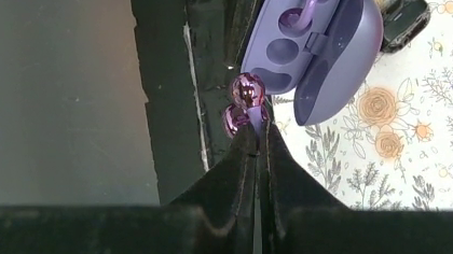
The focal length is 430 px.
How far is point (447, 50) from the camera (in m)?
0.439
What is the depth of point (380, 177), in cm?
44.2
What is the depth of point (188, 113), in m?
0.444
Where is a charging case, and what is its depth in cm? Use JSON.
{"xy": [326, 59], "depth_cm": 16.2}
